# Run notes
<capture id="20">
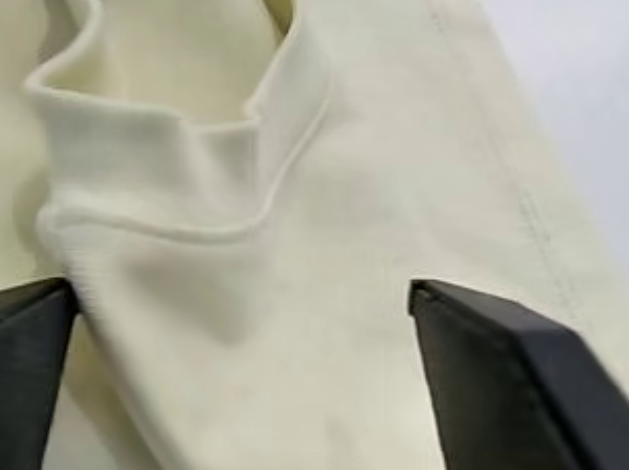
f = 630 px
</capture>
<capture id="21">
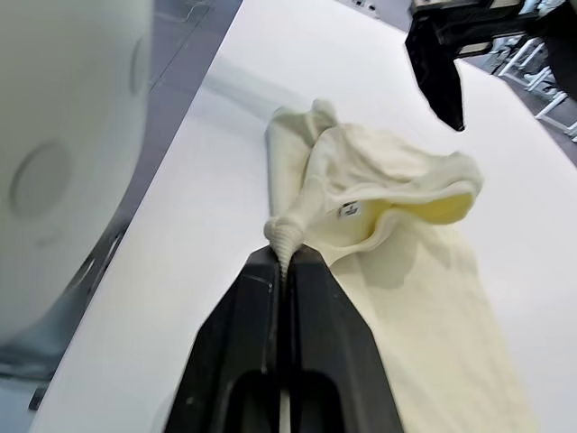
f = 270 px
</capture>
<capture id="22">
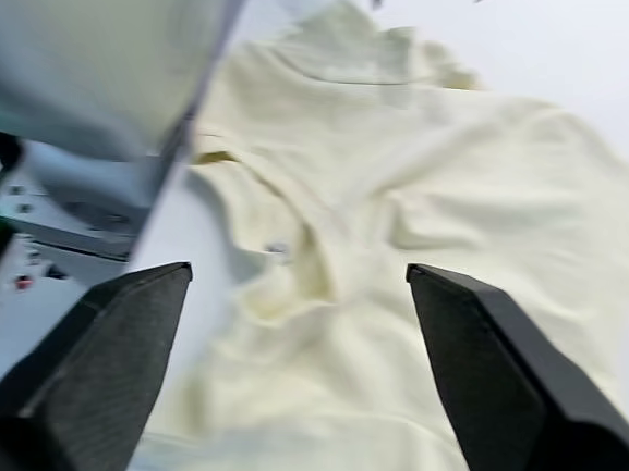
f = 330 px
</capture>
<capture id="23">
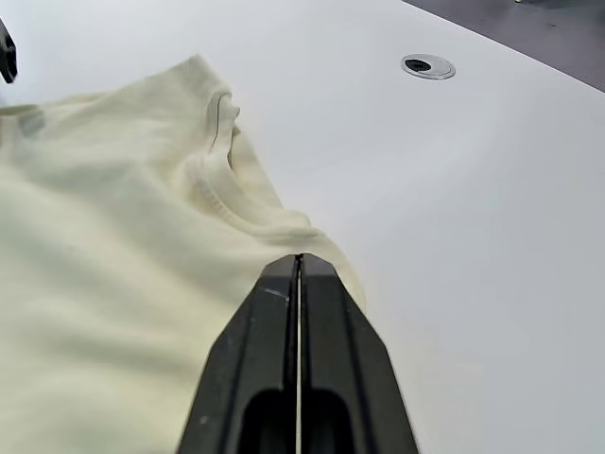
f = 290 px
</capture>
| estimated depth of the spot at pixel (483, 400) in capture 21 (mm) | 180 |
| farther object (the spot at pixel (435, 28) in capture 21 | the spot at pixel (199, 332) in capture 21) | spot at pixel (435, 28) in capture 21 |
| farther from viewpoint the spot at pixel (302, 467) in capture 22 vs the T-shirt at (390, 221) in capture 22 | T-shirt at (390, 221) in capture 22 |
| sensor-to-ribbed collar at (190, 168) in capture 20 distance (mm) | 113 |
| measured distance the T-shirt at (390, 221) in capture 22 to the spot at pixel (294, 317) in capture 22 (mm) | 97 |
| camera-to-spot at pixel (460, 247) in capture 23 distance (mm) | 170 |
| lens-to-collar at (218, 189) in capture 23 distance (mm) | 184 |
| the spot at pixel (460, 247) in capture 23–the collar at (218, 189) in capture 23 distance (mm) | 153 |
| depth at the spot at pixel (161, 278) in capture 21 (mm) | 155 |
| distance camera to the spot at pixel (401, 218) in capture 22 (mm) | 235 |
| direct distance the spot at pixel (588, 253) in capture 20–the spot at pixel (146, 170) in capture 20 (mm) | 122 |
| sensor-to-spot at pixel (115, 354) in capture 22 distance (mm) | 62 |
